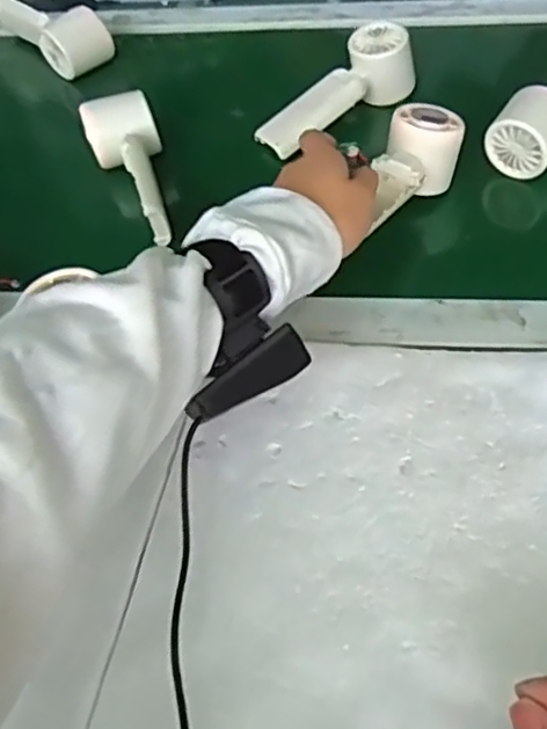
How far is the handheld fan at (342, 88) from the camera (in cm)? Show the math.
Endpoints: (407, 30), (280, 159)
Real span: about 16.4 cm
Apparent span = sqrt((407 - 280)^2 + (159 - 30)^2) = 181 px
Focal length: about 700 px
Distance = focal length * real span / apparent span = 700 * 16.4 / 181 = 63.4 cm
